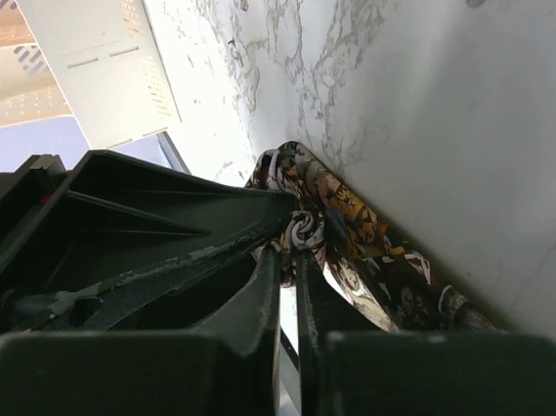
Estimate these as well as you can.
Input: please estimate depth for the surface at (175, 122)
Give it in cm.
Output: It's roughly 41.0 cm from the lens.
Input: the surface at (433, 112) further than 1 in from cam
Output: yes
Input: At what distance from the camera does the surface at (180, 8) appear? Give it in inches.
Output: The depth is 9.1 in.
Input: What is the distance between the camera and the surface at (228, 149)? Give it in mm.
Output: The depth is 266 mm.
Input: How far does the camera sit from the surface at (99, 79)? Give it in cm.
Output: I'd estimate 35.5 cm.
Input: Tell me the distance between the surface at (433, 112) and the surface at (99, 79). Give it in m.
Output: ~0.346 m
